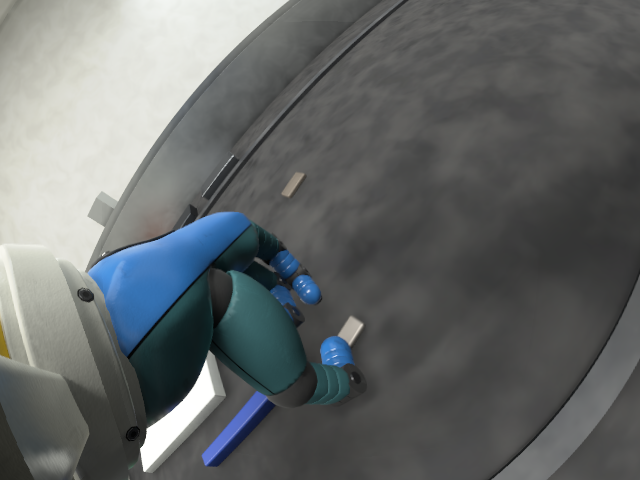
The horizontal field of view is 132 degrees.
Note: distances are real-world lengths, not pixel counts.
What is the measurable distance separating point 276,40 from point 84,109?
4.488 metres

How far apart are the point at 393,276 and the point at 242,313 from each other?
0.120 meters

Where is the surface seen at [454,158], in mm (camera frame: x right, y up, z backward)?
(101, 61, -187)

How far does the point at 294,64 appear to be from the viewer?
583mm

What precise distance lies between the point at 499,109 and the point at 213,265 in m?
0.231

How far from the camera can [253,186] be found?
402 mm

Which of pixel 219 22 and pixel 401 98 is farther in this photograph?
pixel 219 22

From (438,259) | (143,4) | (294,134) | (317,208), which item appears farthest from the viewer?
(143,4)

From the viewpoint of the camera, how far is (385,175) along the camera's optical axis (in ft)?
0.746

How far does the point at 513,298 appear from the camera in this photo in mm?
118

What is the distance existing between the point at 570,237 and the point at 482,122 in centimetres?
11.9

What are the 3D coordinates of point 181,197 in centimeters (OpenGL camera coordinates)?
(-33.2, 10.2, -60.6)

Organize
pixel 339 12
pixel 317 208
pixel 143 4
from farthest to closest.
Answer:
1. pixel 143 4
2. pixel 339 12
3. pixel 317 208

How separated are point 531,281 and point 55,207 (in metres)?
5.537

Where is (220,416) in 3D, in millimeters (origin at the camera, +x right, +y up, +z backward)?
(-93, -165, -213)

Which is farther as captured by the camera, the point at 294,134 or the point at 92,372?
the point at 294,134

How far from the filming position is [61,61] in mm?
2274

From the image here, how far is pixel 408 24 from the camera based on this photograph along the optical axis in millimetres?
369

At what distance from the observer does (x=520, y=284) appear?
0.119 meters

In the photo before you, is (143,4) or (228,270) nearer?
(228,270)

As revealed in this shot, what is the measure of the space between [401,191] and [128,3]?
201.65 inches

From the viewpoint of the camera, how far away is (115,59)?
2.768 m

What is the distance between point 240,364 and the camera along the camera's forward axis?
0.267ft
